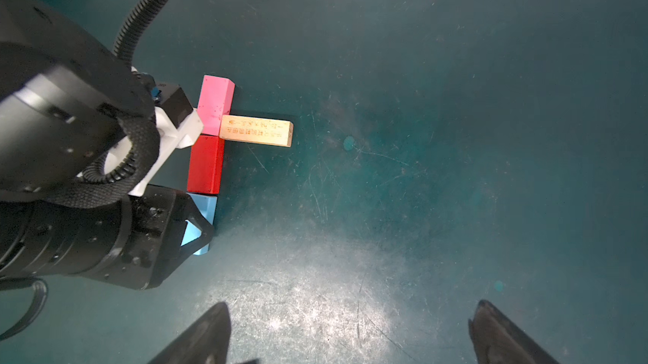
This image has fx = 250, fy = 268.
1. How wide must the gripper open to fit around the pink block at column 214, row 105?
around 3.4 centimeters
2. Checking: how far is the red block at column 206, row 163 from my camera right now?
around 28.1 centimeters
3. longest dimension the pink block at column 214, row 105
around 6.2 centimeters
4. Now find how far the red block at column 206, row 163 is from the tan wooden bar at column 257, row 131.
around 6.6 centimeters
